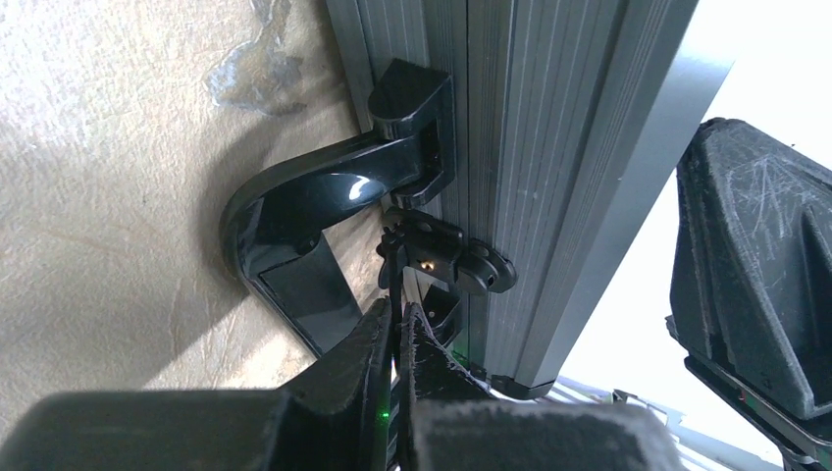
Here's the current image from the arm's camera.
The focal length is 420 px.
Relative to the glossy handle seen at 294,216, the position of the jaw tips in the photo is lower.
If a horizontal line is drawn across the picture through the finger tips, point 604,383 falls below it.
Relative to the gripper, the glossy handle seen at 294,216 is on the left.
